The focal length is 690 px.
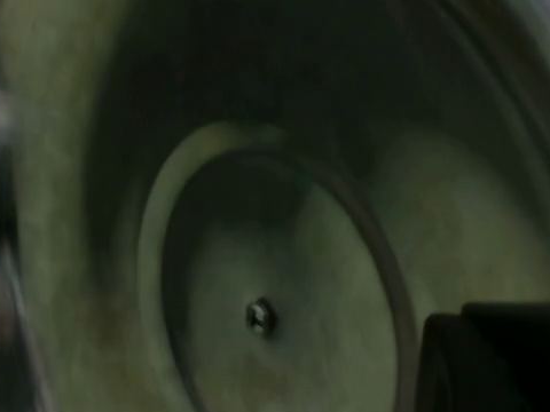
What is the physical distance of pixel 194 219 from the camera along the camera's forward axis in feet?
0.67

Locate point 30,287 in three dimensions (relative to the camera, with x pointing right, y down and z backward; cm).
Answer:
(-8.3, 2.8, -23.3)

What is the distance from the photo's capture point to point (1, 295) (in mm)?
233

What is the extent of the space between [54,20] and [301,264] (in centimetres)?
9.6

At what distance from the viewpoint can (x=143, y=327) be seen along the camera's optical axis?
0.735 feet

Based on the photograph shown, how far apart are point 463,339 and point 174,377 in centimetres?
13.6

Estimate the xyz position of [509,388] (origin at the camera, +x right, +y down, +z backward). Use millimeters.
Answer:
(29, 23, -89)

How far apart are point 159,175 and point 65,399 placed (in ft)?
0.28

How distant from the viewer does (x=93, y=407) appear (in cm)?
22.7

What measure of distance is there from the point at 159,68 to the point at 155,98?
0.41 inches

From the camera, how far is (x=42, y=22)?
190mm

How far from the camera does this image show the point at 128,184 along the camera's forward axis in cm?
21.4

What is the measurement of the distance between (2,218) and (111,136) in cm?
5.2

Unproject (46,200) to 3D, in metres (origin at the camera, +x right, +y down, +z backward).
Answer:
(-0.075, -0.002, -0.224)

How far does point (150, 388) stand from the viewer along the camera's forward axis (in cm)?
22.1

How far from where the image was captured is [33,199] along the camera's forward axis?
224 mm

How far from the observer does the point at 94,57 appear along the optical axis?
195 millimetres

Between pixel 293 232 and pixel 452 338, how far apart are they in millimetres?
83
